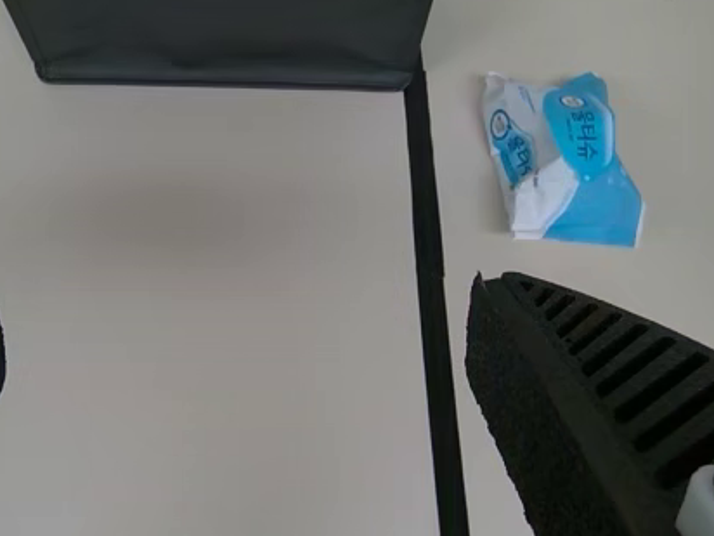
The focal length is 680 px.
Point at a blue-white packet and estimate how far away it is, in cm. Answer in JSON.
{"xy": [569, 189], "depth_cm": 45.1}
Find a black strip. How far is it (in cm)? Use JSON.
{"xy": [418, 134], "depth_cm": 52.3}
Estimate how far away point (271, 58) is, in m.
0.520
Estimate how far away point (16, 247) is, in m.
0.478
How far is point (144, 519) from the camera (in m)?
0.403
